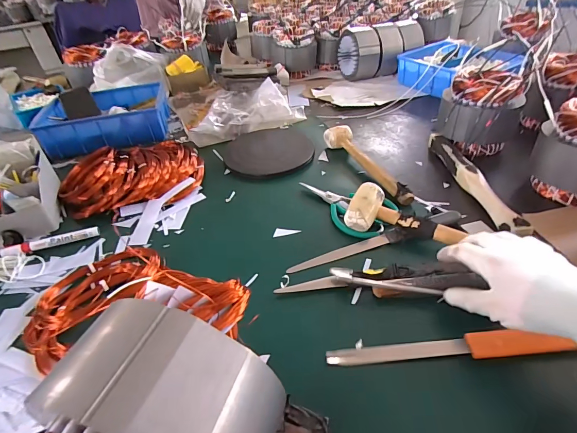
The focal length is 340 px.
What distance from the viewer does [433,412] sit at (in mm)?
334

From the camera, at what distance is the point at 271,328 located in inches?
15.62

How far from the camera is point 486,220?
21.14 inches

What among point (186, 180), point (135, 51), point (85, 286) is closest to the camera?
point (85, 286)

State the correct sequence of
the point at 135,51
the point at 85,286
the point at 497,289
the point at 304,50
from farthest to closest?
1. the point at 304,50
2. the point at 135,51
3. the point at 85,286
4. the point at 497,289

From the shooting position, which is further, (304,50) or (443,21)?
(443,21)

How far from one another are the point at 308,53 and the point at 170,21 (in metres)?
0.621

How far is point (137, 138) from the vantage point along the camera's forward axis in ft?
2.736

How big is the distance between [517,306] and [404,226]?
20.6 centimetres

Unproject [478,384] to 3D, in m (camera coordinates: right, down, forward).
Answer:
(0.194, 0.172, 0.346)

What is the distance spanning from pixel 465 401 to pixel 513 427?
4.4 centimetres

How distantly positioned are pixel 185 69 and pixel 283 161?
1.924ft

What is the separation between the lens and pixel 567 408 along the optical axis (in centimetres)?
32.0

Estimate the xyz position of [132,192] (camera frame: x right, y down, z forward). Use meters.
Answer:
(-0.293, -0.045, 0.635)

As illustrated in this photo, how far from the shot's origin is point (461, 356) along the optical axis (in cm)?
36.1

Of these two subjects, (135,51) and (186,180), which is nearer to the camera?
(186,180)

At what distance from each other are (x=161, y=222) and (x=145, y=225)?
0.028 metres

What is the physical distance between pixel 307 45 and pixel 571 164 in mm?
859

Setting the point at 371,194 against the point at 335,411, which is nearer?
the point at 335,411

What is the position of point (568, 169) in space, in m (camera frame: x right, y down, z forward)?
(0.447, -0.075, 0.540)

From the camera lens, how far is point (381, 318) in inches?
15.81

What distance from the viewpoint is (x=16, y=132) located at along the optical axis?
0.941m

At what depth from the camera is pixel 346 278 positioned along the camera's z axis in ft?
1.405
